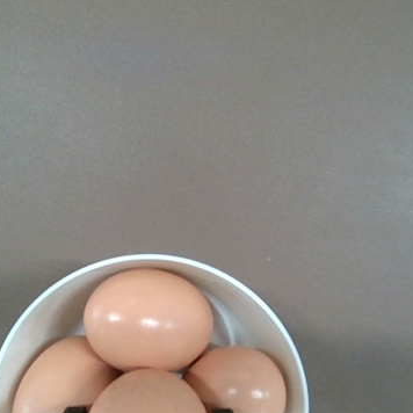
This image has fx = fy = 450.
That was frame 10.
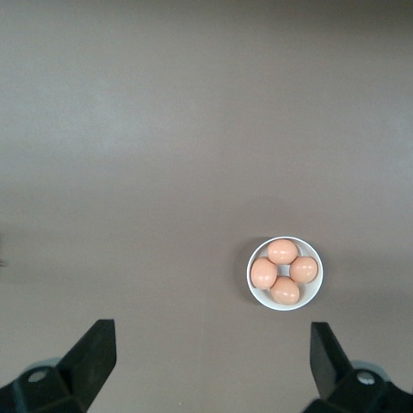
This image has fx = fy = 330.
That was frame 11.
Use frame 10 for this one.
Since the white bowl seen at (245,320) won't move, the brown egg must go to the right in the image to meet it.
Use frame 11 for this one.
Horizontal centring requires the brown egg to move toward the left.
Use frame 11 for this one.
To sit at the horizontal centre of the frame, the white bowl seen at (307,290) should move left.
